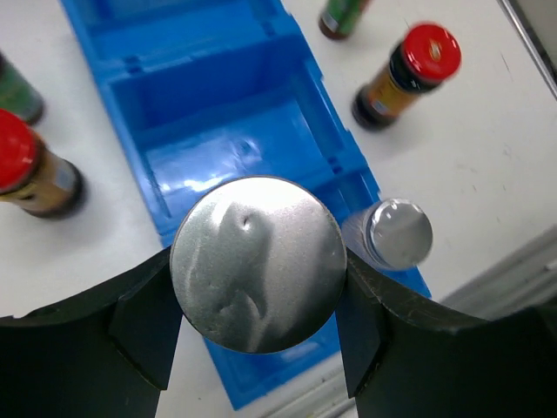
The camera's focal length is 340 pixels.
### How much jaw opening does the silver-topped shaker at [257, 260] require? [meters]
0.06 m.

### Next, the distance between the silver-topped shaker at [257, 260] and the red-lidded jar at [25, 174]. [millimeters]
233 mm.

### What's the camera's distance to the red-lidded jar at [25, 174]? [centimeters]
25 cm.

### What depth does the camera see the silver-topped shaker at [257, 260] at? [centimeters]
11 cm.

